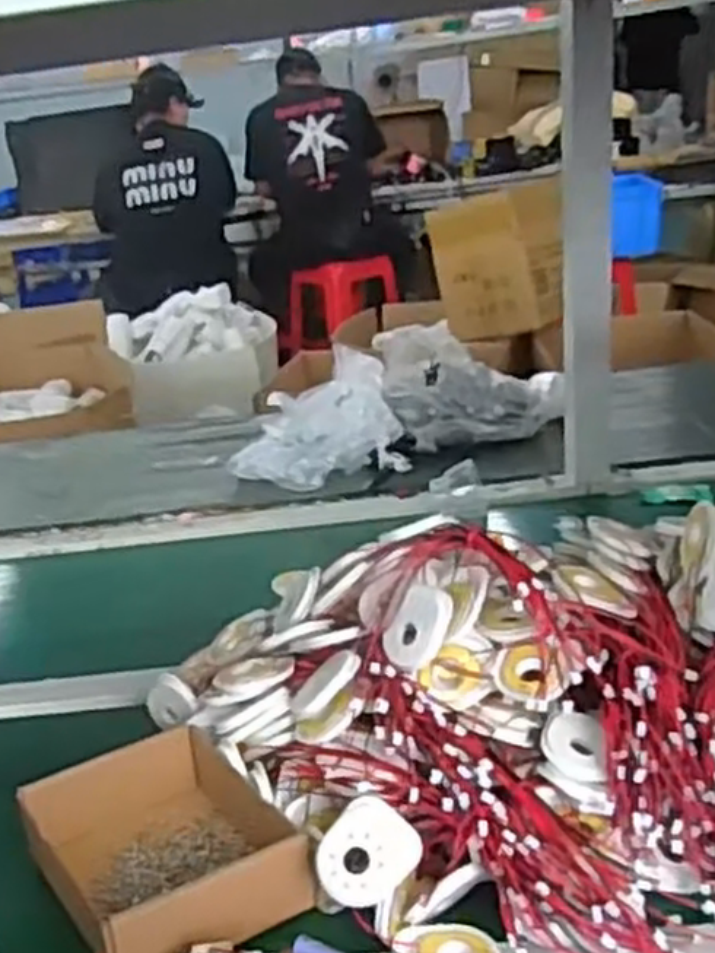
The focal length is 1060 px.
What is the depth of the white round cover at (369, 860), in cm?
60.4
